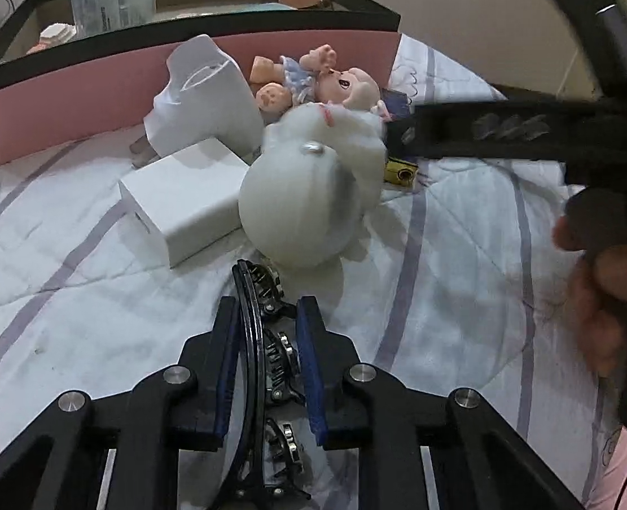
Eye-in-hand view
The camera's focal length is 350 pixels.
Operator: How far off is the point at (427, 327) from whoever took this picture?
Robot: 13.2cm
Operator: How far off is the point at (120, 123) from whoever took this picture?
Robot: 16.4cm
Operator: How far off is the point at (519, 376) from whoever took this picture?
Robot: 12.5cm
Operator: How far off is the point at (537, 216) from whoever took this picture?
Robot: 18.4cm
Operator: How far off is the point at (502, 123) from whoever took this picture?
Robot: 9.5cm
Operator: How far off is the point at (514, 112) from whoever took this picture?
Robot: 9.0cm
